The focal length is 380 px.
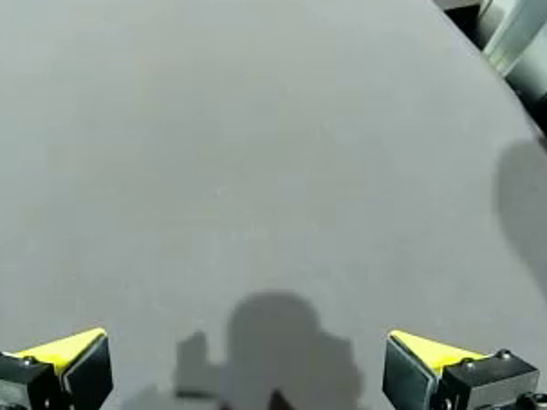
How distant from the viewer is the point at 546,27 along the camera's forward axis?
519 millimetres

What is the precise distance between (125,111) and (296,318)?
0.796 feet

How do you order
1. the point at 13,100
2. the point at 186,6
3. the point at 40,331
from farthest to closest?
the point at 186,6, the point at 13,100, the point at 40,331

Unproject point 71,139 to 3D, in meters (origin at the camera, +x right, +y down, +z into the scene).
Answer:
(-0.190, -0.061, 0.321)

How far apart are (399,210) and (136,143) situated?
0.241 metres

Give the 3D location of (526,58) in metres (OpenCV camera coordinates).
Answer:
(0.508, -0.289, 0.602)

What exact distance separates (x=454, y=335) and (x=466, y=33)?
83.6 centimetres

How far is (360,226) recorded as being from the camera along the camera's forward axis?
1.034 feet

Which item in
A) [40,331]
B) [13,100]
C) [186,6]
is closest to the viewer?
[40,331]

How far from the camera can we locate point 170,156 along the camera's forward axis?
0.323 meters

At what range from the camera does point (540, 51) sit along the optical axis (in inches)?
22.46

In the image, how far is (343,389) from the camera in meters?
0.265

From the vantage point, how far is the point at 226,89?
1.163 feet

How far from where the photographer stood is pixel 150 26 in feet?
1.248

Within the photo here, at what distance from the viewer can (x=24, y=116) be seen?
0.326m

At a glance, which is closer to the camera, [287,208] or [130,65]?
[287,208]

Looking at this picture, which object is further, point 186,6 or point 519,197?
point 186,6

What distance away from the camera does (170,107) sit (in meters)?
0.342

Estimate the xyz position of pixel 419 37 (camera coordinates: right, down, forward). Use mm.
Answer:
(180, -204, 411)

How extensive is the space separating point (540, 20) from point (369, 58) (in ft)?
1.479

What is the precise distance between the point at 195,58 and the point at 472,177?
0.304 m

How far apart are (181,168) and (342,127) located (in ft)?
0.499
